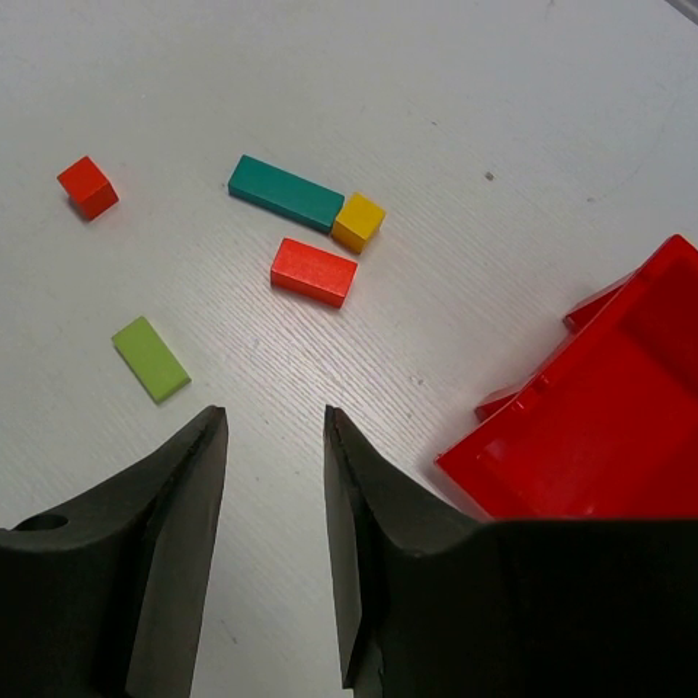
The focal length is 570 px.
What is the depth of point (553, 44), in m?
0.424
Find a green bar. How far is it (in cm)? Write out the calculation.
Position in the image: (258, 182)
Edges: (234, 173), (336, 215)
Apparent size = sqrt((336 - 234)**2 + (215 - 173)**2) = 110 px
Real size ~ 7.4 cm
Depth = focal length * real size / apparent size = 570 * 7.4 / 110 = 38.3 cm
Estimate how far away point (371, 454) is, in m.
0.111
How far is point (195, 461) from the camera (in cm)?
10.7
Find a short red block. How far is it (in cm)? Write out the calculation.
Position in the image: (86, 185)
Edges: (72, 200), (104, 176)
Apparent size = sqrt((104 - 72)**2 + (200 - 176)**2) = 40 px
Real size ~ 2.6 cm
Depth = focal length * real size / apparent size = 570 * 2.6 / 40 = 37.0 cm
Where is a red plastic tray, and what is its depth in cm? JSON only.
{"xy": [639, 420], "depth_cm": 36.5}
